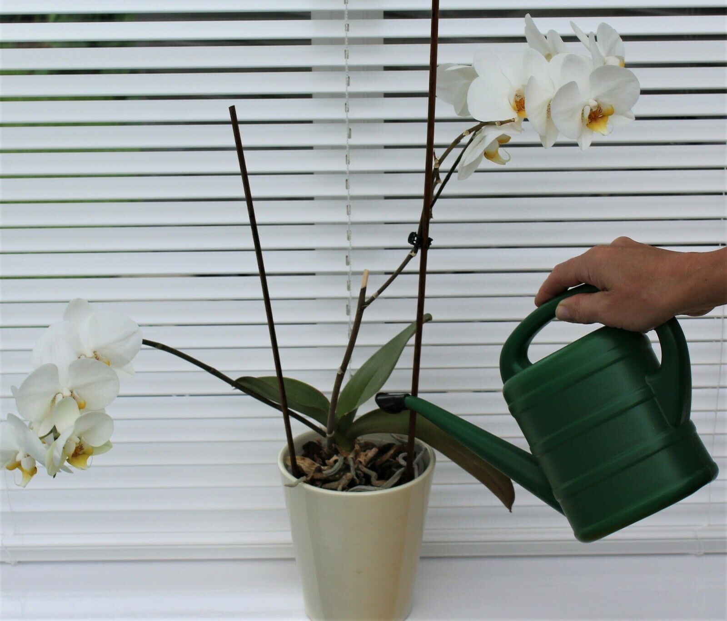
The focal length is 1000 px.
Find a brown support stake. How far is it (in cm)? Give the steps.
Pixel: (265, 291)
Edge pixels: (232, 105), (296, 478)
Size in pixels = sqrt((296 - 232)**2 + (478 - 105)**2) = 378 px
Real size ~ 34.5 cm
Depth = focal length * real size / size in pixels = 1000 * 34.5 / 378 = 91.3 cm
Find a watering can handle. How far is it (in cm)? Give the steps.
Pixel: (659, 380)
Edge pixels: (514, 329), (690, 377)
Size in pixels = sqrt((690 - 514)**2 + (377 - 329)**2) = 182 px
Real size ~ 14.8 cm
Depth = focal length * real size / size in pixels = 1000 * 14.8 / 182 = 81.3 cm
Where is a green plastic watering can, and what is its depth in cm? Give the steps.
Pixel: (592, 424)
Edge pixels: (376, 395), (705, 448)
Size in pixels = sqrt((705 - 376)**2 + (448 - 395)**2) = 333 px
Real size ~ 27.0 cm
Depth = focal length * real size / size in pixels = 1000 * 27.0 / 333 = 81.1 cm
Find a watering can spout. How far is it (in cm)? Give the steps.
Pixel: (479, 444)
Edge pixels: (380, 393), (562, 510)
Size in pixels = sqrt((562 - 380)**2 + (510 - 393)**2) = 216 px
Real size ~ 19.1 cm
Depth = focal length * real size / size in pixels = 1000 * 19.1 / 216 = 88.4 cm
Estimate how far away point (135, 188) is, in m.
1.088
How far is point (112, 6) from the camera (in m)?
1.051
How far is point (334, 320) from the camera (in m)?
1.113
